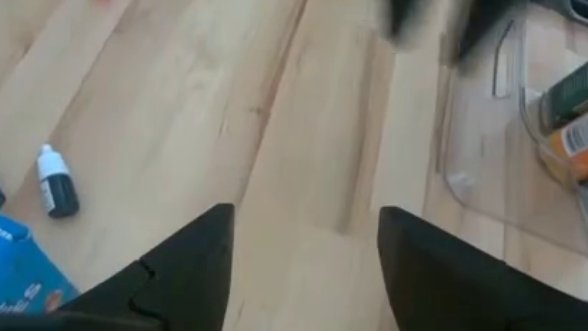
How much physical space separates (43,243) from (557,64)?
492mm

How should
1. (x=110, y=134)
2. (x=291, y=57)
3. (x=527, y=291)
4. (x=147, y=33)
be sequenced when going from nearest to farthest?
(x=527, y=291)
(x=110, y=134)
(x=147, y=33)
(x=291, y=57)

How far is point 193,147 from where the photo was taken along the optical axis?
33.2 cm

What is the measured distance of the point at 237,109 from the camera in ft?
1.166

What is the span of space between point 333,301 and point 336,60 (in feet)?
0.662

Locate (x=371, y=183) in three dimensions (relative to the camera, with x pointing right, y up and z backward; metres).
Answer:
(0.059, -0.013, -0.362)

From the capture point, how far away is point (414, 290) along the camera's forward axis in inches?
3.43

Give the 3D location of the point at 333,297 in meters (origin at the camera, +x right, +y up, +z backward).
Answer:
(0.026, -0.088, -0.318)

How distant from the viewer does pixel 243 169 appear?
0.336 metres

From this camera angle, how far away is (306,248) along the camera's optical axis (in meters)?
0.326

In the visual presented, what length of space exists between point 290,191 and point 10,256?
7.88 inches

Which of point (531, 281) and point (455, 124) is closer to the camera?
point (531, 281)

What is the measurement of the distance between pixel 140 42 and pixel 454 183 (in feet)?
0.906

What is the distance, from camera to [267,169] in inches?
13.45

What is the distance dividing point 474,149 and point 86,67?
1.057 feet

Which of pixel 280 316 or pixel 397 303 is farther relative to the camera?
pixel 280 316

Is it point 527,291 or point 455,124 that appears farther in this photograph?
point 455,124

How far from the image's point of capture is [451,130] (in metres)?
0.406

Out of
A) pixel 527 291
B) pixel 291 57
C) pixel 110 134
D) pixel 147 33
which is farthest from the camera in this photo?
pixel 291 57

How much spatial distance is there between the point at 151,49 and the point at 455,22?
0.300m

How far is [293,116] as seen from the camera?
366mm

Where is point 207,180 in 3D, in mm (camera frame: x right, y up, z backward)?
(-61, -10, -325)

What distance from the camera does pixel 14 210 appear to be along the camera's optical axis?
0.924ft
